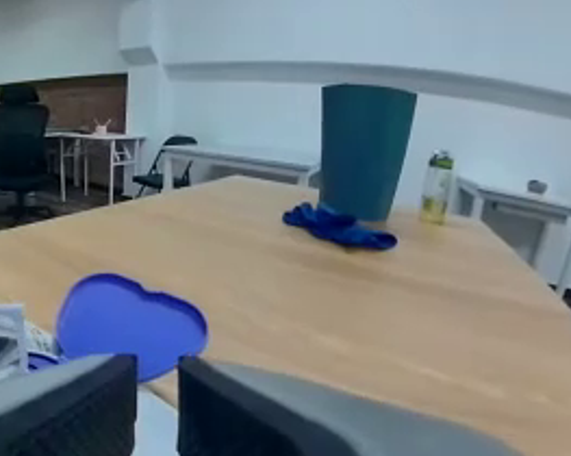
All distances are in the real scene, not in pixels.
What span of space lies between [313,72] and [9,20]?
13.752 ft

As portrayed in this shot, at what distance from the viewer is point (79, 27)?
8.959 ft

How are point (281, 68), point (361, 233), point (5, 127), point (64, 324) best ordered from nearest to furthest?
point (64, 324), point (361, 233), point (5, 127), point (281, 68)

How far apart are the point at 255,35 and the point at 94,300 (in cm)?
281.8

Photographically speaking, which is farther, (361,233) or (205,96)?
(205,96)

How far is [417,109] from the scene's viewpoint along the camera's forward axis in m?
2.503

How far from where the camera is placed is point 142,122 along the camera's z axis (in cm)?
281.2

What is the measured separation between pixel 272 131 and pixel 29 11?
11.895 feet

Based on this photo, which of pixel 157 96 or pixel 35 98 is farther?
pixel 157 96

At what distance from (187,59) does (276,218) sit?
2595 mm

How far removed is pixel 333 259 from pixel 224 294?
0.697 ft

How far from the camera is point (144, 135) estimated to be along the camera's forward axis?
109.84 inches

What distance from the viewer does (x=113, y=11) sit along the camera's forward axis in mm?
2630

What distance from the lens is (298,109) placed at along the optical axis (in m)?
2.708

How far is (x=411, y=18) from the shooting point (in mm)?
2241

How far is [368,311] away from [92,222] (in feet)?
1.383

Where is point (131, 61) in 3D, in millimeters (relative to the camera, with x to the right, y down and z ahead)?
(-1393, -1618, 2642)

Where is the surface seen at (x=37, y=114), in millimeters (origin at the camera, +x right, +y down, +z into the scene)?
(-1860, -889, 1922)

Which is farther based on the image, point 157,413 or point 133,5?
point 133,5

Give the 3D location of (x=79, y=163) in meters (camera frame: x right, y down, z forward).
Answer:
(-2.280, -0.714, 3.113)

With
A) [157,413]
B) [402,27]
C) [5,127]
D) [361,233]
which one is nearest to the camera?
[157,413]

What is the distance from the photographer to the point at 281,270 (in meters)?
0.439

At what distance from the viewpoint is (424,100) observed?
2473 millimetres
